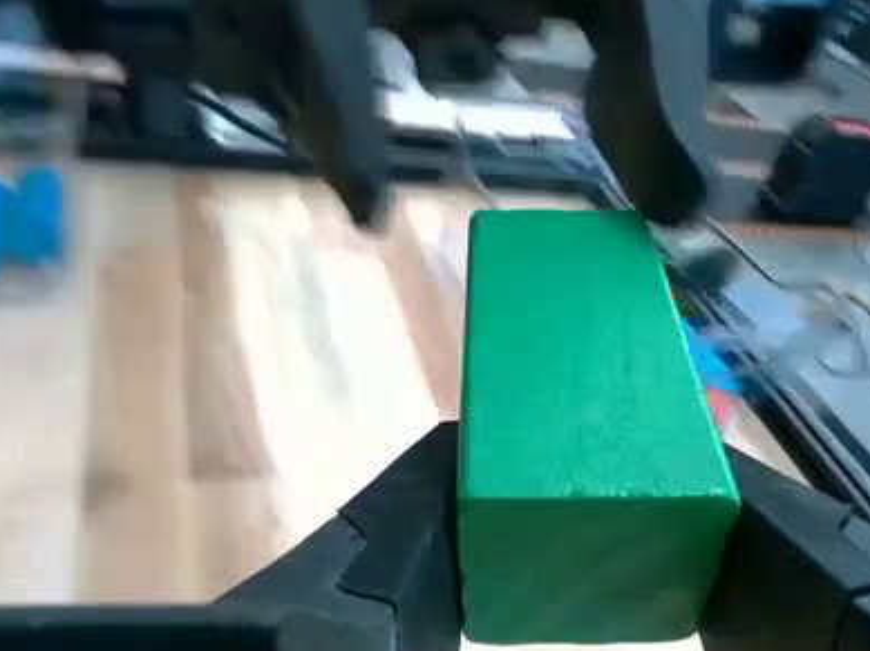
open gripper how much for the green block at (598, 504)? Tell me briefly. A grasp on the green block at (598, 504) requires a jaw opening of about 0.029m.
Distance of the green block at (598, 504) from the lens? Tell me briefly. The range from the camera to the green block at (598, 504) is 0.076m.
